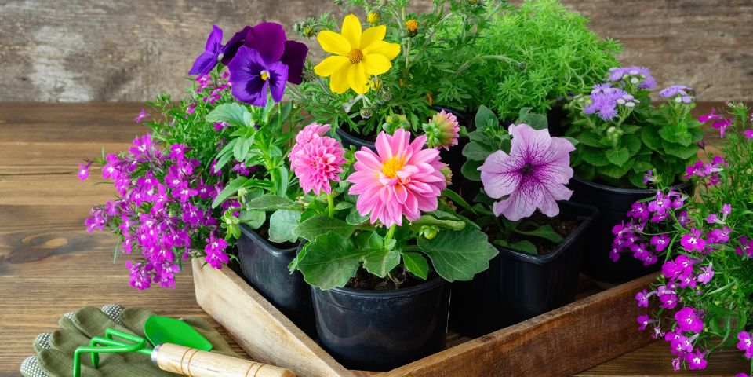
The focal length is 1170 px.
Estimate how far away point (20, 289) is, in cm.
118.0
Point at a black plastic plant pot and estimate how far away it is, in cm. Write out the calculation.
Pixel: (522, 282)
Edge pixels: (454, 329), (597, 214)
Apparent span = sqrt((597 - 454)**2 + (329 - 214)**2) = 184 px
Actual span ~ 15.9 cm
Distance from the camera = focal length * actual span / apparent span = 1170 * 15.9 / 184 = 101.1 cm
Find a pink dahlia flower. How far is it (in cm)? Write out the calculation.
Pixel: (397, 178)
Edge pixels: (356, 206), (438, 150)
Apparent span = sqrt((438 - 356)**2 + (206 - 150)**2) = 99 px
Actual span ~ 7.4 cm
Distance from the camera = focal length * actual span / apparent span = 1170 * 7.4 / 99 = 87.5 cm
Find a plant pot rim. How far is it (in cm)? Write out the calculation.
Pixel: (388, 294)
Edge pixels: (314, 289), (443, 283)
Apparent span = sqrt((443 - 314)**2 + (289 - 283)**2) = 129 px
Actual span ~ 10.2 cm
Distance from the camera = focal length * actual span / apparent span = 1170 * 10.2 / 129 = 92.5 cm
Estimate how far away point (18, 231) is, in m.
1.300
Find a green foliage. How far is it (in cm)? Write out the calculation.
Pixel: (633, 140)
Edge pixels: (565, 133), (702, 133)
Apparent span = 702 - 565 = 137 px
Actual span ~ 12.8 cm
Distance from the camera = focal length * actual span / apparent span = 1170 * 12.8 / 137 = 109.3 cm
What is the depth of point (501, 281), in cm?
101.5
